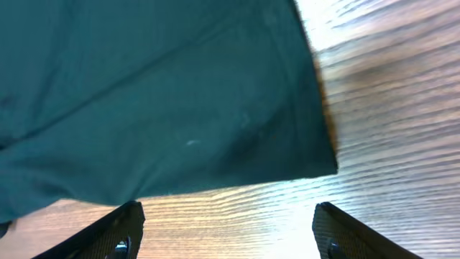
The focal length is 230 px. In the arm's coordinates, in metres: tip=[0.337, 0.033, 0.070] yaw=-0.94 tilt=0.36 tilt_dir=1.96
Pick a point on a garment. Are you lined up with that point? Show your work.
Garment: at (160, 98)
Spot straight below the gripper: (267, 142)
Error right in the image ≈ -0.087 m
Error up in the image ≈ 0.025 m
Image right, in the arm's axes = (cos(yaw), sin(yaw)) = (cos(-0.94), sin(-0.94)) = (0.590, -0.808)
Image up, in the arm's axes = (-sin(yaw), cos(yaw)) = (0.808, 0.590)
Move = error right × image right + error up × image up = -0.087 × (0.590, -0.808) + 0.025 × (0.808, 0.590) = (-0.031, 0.085) m
Target = tip + move = (0.337, 0.033) + (-0.031, 0.085) = (0.306, 0.118) m
Distance to move = √((-0.031)² + 0.085²) = 0.090 m
Lined up (within 0.02 m)? 0.090 ≥ 0.02, so no
